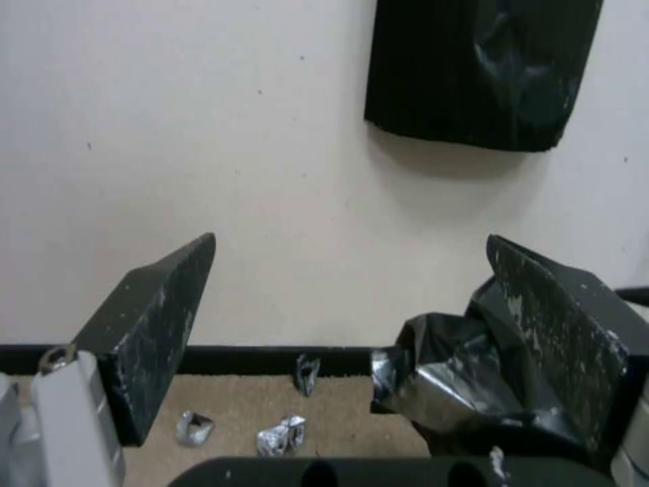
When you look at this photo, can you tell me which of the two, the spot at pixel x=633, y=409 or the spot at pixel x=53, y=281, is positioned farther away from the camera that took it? The spot at pixel x=53, y=281 sits farther back.
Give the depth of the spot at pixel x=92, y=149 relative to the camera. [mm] Its depth is about 502 mm.
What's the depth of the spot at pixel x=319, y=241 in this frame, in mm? The spot at pixel x=319, y=241 sits about 588 mm away.
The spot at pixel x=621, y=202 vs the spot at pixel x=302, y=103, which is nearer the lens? Looks like the spot at pixel x=302, y=103.
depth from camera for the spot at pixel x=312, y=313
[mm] It's 648 mm away.
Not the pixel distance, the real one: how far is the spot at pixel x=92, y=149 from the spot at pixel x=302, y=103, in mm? 327 mm
